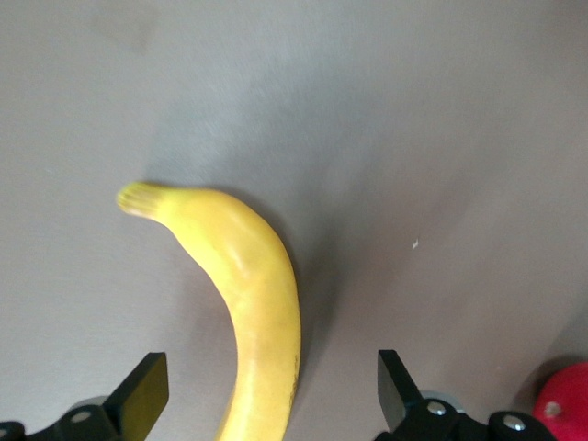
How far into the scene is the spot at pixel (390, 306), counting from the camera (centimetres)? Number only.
20.4
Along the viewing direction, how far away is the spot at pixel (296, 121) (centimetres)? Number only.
18.4
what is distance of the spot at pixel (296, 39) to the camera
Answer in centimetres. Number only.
17.7
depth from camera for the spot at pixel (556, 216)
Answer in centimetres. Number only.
20.0
